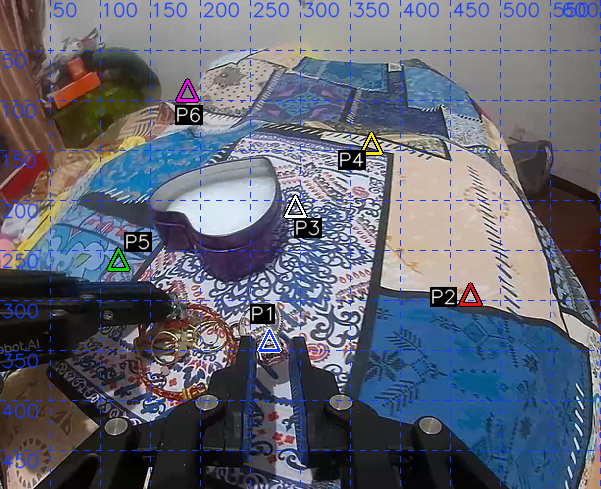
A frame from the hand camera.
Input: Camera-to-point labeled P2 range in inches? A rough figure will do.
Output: 7 in
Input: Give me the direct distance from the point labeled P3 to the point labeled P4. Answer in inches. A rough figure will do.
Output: 6 in
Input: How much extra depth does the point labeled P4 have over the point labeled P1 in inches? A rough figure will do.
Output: 7 in
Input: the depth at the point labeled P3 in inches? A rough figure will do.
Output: 10 in
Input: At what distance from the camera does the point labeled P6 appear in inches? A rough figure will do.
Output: 60 in
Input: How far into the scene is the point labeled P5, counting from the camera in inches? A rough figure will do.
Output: 8 in
